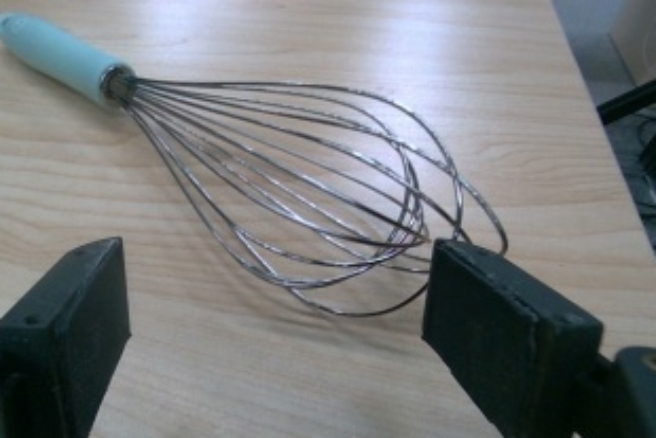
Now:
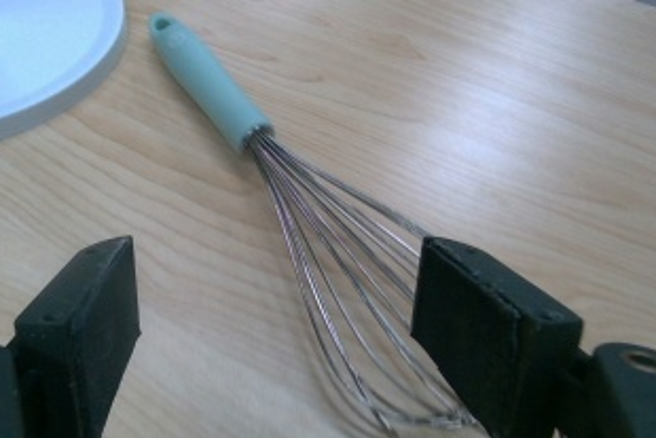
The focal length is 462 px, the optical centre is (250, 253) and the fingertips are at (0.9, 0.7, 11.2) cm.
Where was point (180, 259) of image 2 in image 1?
[53, 213]
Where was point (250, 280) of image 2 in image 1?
[135, 213]
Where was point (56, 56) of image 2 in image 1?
out of view
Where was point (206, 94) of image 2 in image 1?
[57, 60]
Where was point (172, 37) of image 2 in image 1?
[14, 23]
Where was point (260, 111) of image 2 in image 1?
[113, 57]
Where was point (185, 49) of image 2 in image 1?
[28, 29]
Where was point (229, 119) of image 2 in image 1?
[83, 72]
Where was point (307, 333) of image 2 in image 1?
[209, 245]
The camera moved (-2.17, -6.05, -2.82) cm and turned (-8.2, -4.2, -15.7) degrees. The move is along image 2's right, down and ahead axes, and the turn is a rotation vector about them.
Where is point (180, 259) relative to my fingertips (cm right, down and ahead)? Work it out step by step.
Same point in image 1: (53, 213)
Lens distortion: small
With the camera's turn undone = (53, 213) rotated by (8.2, 4.2, 15.7) degrees = (113, 100)
Disparity in y = 100 - 259 = -159 px
Pixels from centre = 100 - 253 = -153 px
Depth = (focal length × move down - pixels from centre × move ahead) / disparity = (462 × (-6.05) - (-153) × (-2.82)) / (-159) = (-2795.1 - 431.46) / (-159) = -3226.56 / (-159) = 20.3 cm
Right of the camera = (x - centre x) × depth / focal length = (180 - 250) × 20.3 / 462 = -3.1 cm
Down from the camera = (y - centre y) × depth / focal length = (259 - 253) × 20.3 / 462 = 0.3 cm
Offset = (right, down, depth) - fingertips = (-3.1, 0.3, 20.3) - (0.9, 0.7, 11.2) = (-4.0, -0.4, 9.1) cm
Would the fingertips close on that exact spot? no
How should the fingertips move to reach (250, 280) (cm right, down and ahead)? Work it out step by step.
Same point in image 1: (135, 213)
Lens distortion: small
With the camera's turn undone = (135, 213) rotated by (8.2, 4.2, 15.7) degrees = (192, 121)
Disparity in y = 121 - 280 = -159 px
Pixels from centre = 121 - 253 = -132 px
Depth = (focal length × move down - pixels from centre × move ahead) / disparity = (462 × (-6.05) - (-132) × (-2.82)) / (-159) = (-2795.1 - 372.24) / (-159) = -3167.34 / (-159) = 19.9 cm
Right of the camera = (x - centre x) × depth / focal length = (250 - 250) × 19.9 / 462 = 0.0 cm
Down from the camera = (y - centre y) × depth / focal length = (280 - 253) × 19.9 / 462 = 1.2 cm
Offset = (right, down, depth) - fingertips = (0.0, 1.2, 19.9) - (0.9, 0.7, 11.2) = (-0.9, 0.5, 8.7) cm
Would the fingertips close on that exact spot? no
